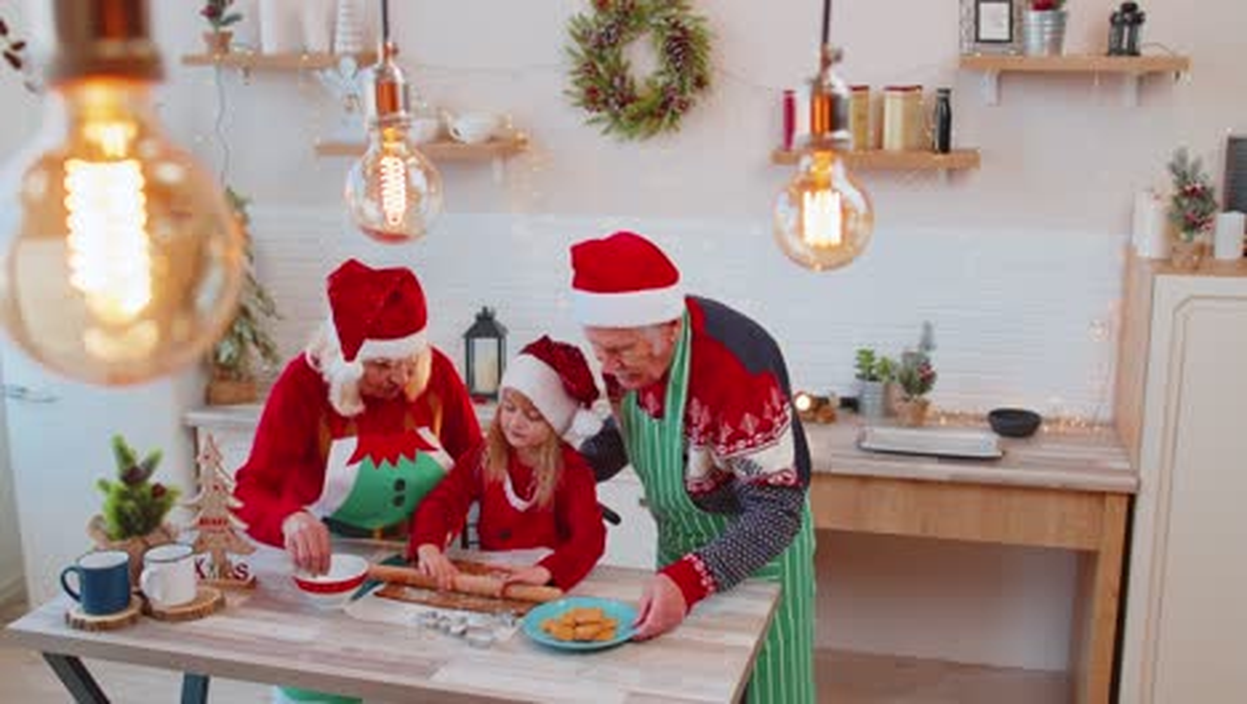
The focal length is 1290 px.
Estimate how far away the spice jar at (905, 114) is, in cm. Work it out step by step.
Opposite edges: (904, 85), (901, 151)
True size ≈ 21.3 cm
Size in pixels = √((904 - 901)² + (151 - 85)²) = 66 px
Distance = focal length · true size / size in pixels = 1290 · 21.3 / 66 = 416.3 cm
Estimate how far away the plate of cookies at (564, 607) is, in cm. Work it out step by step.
Opposite edges: (520, 624), (636, 624)
True size ≈ 21.7 cm
Size in pixels = 636 - 520 = 116 px
Distance = focal length · true size / size in pixels = 1290 · 21.7 / 116 = 241.3 cm
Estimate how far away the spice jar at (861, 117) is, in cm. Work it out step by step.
Opposite edges: (860, 84), (862, 150)
True size ≈ 21.6 cm
Size in pixels = √((862 - 860)² + (150 - 84)²) = 66 px
Distance = focal length · true size / size in pixels = 1290 · 21.6 / 66 = 422.2 cm
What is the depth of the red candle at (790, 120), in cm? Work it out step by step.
Opposite edges: (789, 89), (789, 150)
True size ≈ 20.5 cm
Size in pixels = 150 - 89 = 61 px
Distance = focal length · true size / size in pixels = 1290 · 20.5 / 61 = 433.5 cm
